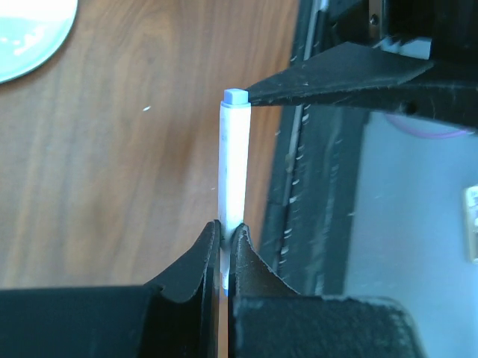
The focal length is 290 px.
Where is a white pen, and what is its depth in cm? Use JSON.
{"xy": [234, 115], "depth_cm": 11.9}
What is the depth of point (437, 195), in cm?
53.0
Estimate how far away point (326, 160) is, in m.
0.408
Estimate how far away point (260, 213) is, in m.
0.358
